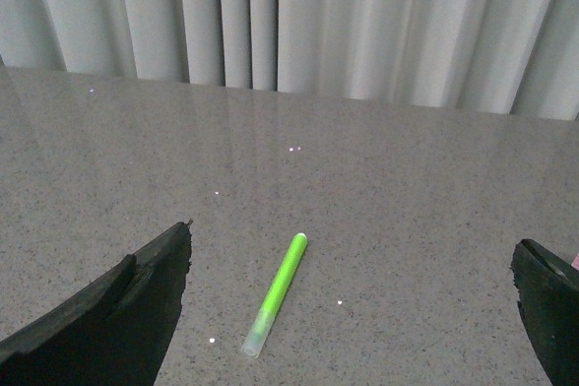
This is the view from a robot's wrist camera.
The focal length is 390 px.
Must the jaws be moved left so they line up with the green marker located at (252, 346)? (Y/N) Y.
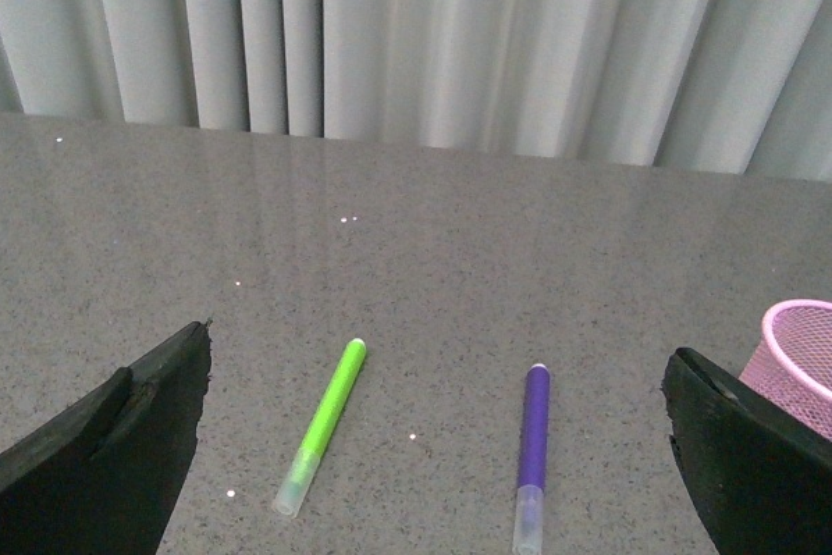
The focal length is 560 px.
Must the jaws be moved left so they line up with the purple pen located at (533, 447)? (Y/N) N.
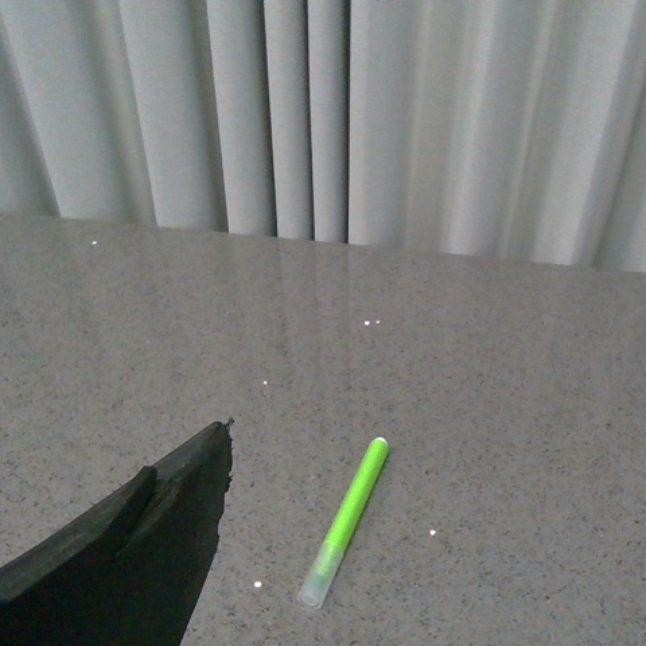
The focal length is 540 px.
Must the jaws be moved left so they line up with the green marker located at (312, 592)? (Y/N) Y.
